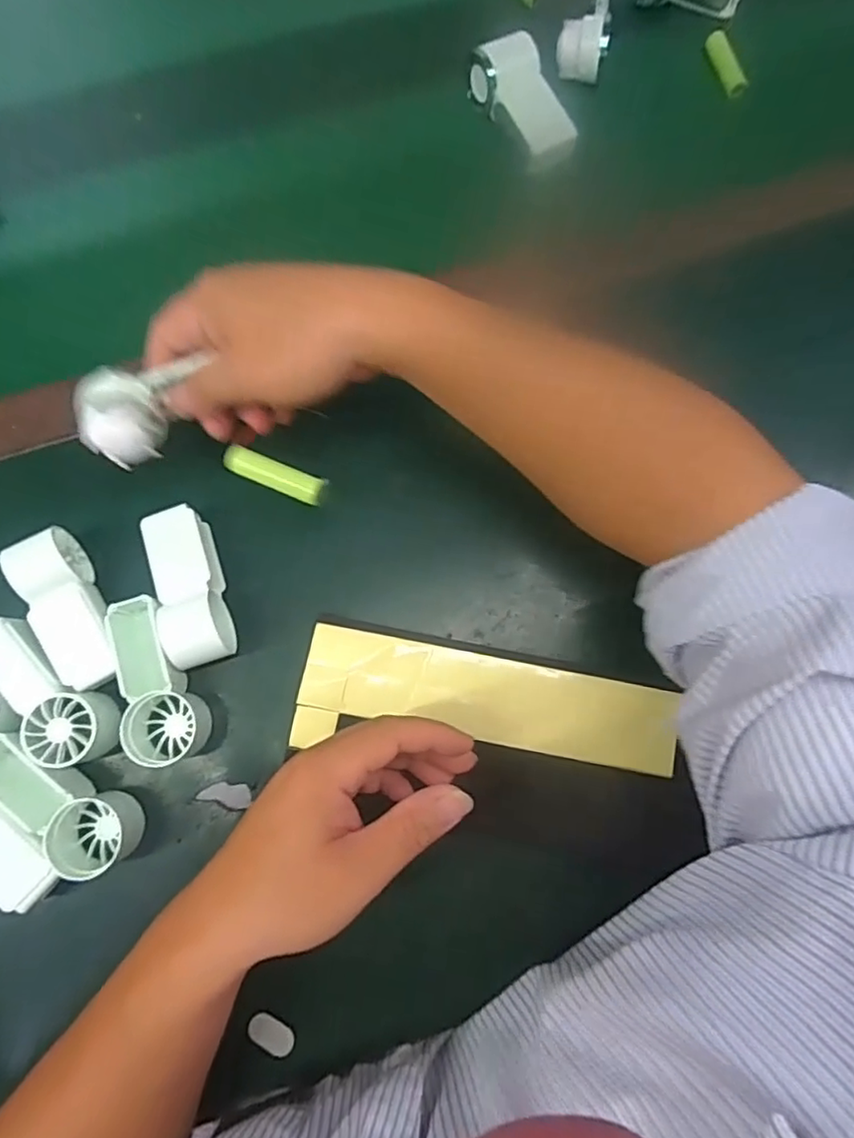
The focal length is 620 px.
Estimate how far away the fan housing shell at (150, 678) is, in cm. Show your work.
Endpoints: (147, 596), (168, 767)
Physical size ≈ 9.9 cm
Size in pixels = √((168 − 147)² + (767 − 596)²) = 172 px
Depth = focal length × physical size / size in pixels = 620 × 9.9 / 172 = 35.7 cm
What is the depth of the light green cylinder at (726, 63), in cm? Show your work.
Endpoints: (710, 33), (740, 94)
Physical size ≈ 5.1 cm
Size in pixels = √((740 − 710)² + (94 − 33)²) = 68 px
Depth = focal length × physical size / size in pixels = 620 × 5.1 / 68 = 46.5 cm
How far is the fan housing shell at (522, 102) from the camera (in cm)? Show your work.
Endpoints: (488, 41), (546, 163)
Physical size ≈ 9.7 cm
Size in pixels = √((546 − 488)² + (163 − 41)²) = 135 px
Depth = focal length × physical size / size in pixels = 620 × 9.7 / 135 = 44.5 cm
